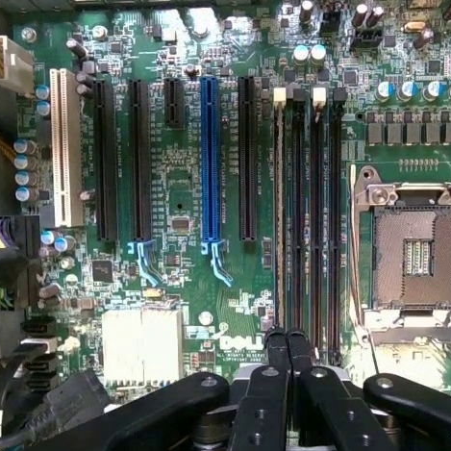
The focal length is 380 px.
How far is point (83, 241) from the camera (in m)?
0.22
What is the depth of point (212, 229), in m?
0.21
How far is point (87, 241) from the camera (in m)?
0.22
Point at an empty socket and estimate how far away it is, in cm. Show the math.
Pixel: (418, 252)
Endpoints: (418, 208), (418, 307)
Apparent size = 307 - 208 = 99 px
True size ≈ 5.6 cm
Distance from the camera = focal length × true size / apparent size = 380 × 5.6 / 99 = 21.5 cm
